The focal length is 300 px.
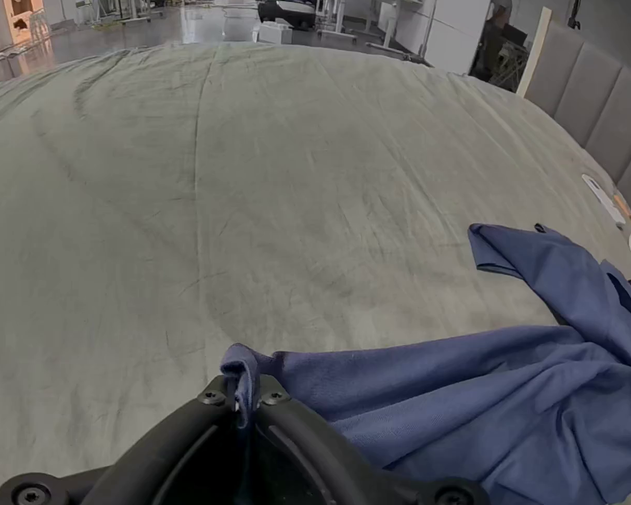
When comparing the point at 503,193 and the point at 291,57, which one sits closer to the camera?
the point at 503,193

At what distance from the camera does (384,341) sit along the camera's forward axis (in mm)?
178

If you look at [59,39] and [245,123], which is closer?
[245,123]

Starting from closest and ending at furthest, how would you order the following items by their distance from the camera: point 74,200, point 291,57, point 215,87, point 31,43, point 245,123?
point 74,200
point 245,123
point 215,87
point 291,57
point 31,43

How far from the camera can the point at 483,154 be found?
396 millimetres

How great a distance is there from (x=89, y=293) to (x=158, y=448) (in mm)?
142

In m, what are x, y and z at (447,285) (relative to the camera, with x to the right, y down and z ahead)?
(0.103, 0.025, 0.218)

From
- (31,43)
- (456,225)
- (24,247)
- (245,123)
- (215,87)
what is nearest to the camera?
(24,247)

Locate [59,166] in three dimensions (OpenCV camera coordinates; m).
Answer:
(-0.258, -0.092, 0.215)

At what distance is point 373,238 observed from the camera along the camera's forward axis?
0.757ft

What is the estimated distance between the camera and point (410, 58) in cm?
287.2

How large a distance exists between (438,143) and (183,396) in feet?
1.33

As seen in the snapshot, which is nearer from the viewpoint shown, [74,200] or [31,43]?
[74,200]

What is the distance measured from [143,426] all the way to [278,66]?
0.56 metres

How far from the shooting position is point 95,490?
0.04m

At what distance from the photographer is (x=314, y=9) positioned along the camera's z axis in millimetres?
2871

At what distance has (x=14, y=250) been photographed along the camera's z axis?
14.7 centimetres

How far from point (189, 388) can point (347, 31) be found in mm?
4484

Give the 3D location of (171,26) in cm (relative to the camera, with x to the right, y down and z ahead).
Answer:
(-172.9, -308.5, 288.3)

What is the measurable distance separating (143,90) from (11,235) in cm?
30.5

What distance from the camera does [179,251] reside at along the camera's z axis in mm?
185

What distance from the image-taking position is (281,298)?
0.18m

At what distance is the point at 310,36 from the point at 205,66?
10.490 ft
